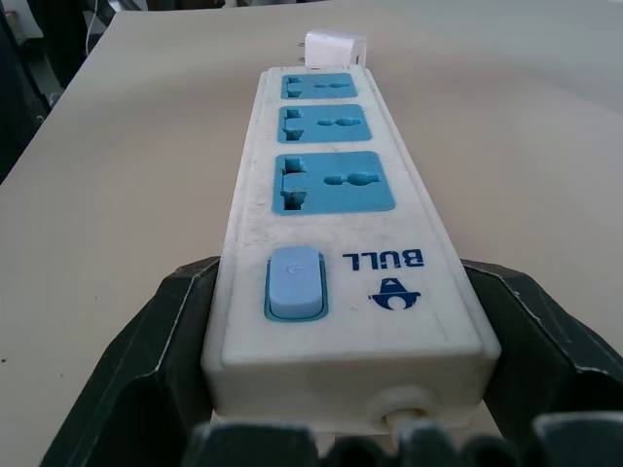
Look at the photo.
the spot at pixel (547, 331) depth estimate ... 6.1 cm
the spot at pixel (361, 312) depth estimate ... 7.3 cm
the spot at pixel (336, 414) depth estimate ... 7.4 cm
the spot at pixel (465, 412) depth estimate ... 7.5 cm
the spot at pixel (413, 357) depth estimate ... 6.6 cm
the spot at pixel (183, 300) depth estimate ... 6.9 cm
